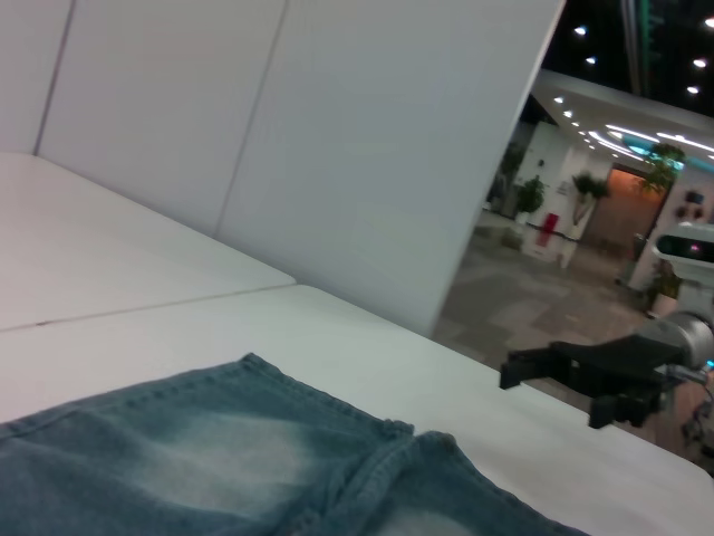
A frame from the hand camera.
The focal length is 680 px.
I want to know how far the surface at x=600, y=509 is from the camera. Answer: 61.3 cm
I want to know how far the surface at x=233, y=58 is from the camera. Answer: 109.9 cm
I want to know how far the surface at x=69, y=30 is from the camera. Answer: 122.0 cm
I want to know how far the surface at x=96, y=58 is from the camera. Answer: 120.0 cm
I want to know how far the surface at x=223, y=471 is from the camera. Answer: 46.5 cm
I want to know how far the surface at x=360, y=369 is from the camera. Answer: 76.1 cm
